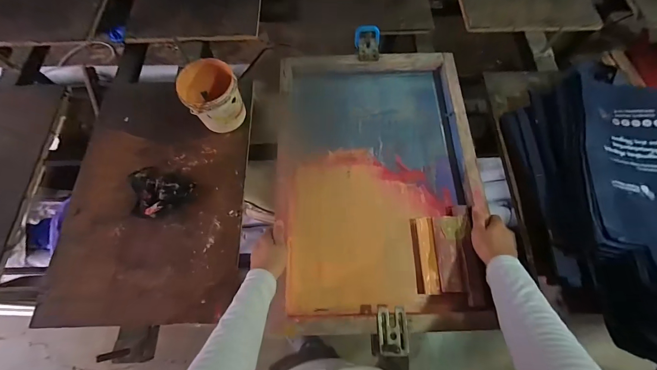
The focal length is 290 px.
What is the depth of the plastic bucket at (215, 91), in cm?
68.4
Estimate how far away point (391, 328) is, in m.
0.512
